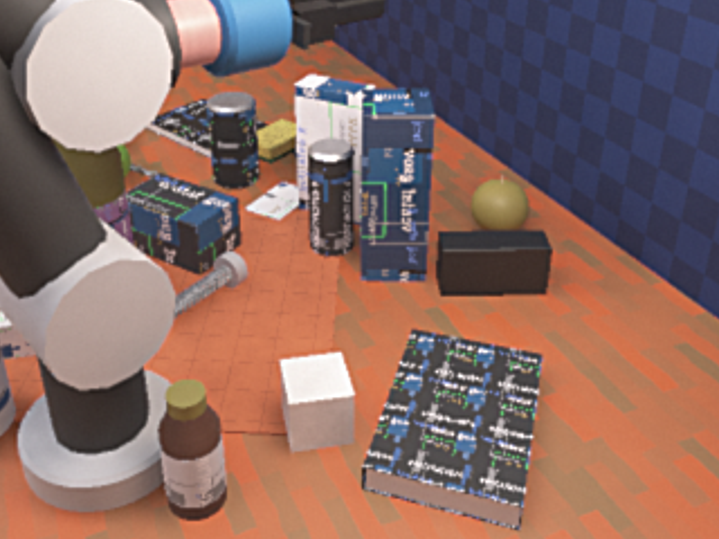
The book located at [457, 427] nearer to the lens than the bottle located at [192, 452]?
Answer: no
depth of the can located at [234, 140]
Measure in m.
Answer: 1.051
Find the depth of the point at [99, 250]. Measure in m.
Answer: 0.569
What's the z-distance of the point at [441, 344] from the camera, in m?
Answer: 0.797
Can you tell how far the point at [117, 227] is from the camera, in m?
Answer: 0.780
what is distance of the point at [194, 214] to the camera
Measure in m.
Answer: 0.908
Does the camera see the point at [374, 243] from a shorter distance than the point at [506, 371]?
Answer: no
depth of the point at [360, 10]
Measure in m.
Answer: 0.663
